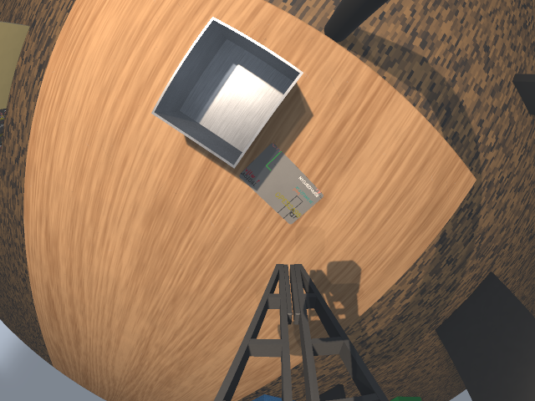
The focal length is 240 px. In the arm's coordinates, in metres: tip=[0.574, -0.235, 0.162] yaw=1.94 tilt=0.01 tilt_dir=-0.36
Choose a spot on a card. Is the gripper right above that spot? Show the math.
Card: pixel (281, 184)
Where the gripper would land: (281, 181)
Error right in the picture ≈ 0.001 m
Error up in the picture ≈ -0.004 m
Picture right, in the arm's axes = (cos(yaw), sin(yaw)) = (cos(1.94), sin(1.94)) = (-0.361, 0.933)
Picture up, in the arm's axes = (-sin(yaw), cos(yaw)) = (-0.933, -0.361)
Move = error right × picture right + error up × picture up = 0.001 × (-0.361, 0.933) + (-0.004) × (-0.933, -0.361) = (0.003, 0.002) m
New position = tip + move = (0.574, -0.235) + (0.003, 0.002) = (0.577, -0.233) m
Length of the move = √(0.003² + 0.002²) = 0.004 m
Lined up (within 0.02 m)? 0.004 < 0.02, so yes
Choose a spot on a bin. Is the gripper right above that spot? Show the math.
Bin: pixel (225, 91)
Where the gripper would land: (281, 181)
Error right in the picture ≈ -0.060 m
Error up in the picture ≈ 0.099 m
Picture right, in the arm's axes = (cos(yaw), sin(yaw)) = (cos(1.94), sin(1.94)) = (-0.361, 0.933)
Picture up, in the arm's axes = (-sin(yaw), cos(yaw)) = (-0.933, -0.361)
Move = error right × picture right + error up × picture up = -0.060 × (-0.361, 0.933) + 0.099 × (-0.933, -0.361) = (-0.071, -0.092) m
New position = tip + move = (0.574, -0.235) + (-0.071, -0.092) = (0.503, -0.327) m
Length of the move = √((-0.071)² + (-0.092)²) = 0.116 m
Lined up (within 0.02 m)? 0.116 ≥ 0.02, so no
